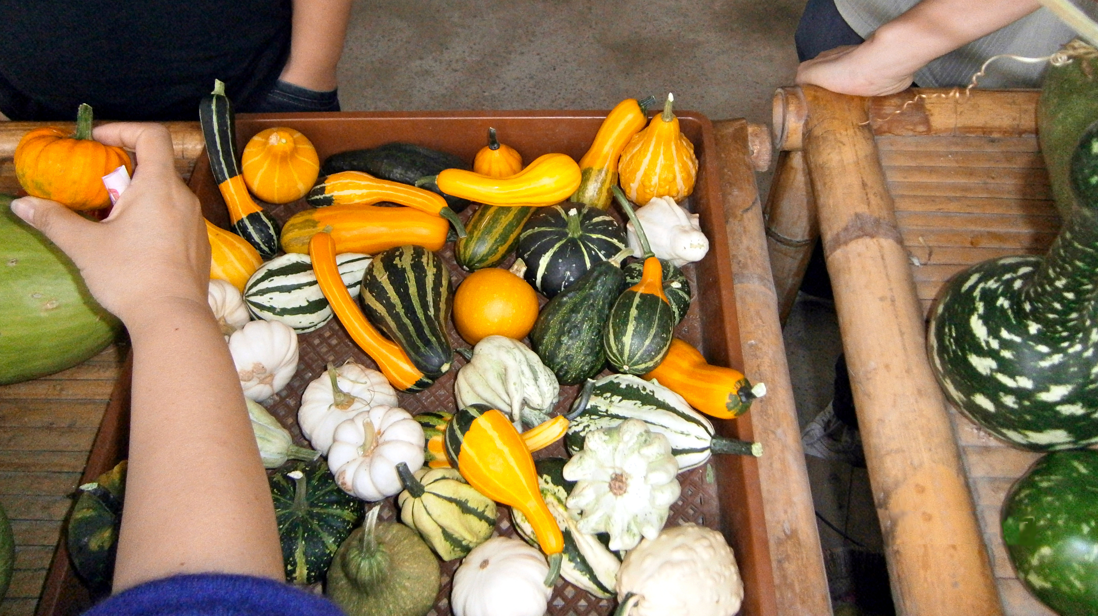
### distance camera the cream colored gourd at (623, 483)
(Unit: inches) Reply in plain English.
The camera is separated from the cream colored gourd at (623, 483) by 24.6 inches.

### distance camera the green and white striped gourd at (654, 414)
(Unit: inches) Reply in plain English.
The camera is separated from the green and white striped gourd at (654, 414) by 26.5 inches.

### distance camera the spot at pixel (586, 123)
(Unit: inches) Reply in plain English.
The camera is separated from the spot at pixel (586, 123) by 32.7 inches.

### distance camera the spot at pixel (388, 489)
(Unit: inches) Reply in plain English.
The camera is separated from the spot at pixel (388, 489) by 26.1 inches.

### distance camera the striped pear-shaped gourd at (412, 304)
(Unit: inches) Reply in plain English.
The camera is separated from the striped pear-shaped gourd at (412, 304) by 28.7 inches.

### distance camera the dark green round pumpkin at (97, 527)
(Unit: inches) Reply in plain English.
The camera is separated from the dark green round pumpkin at (97, 527) by 24.4 inches.

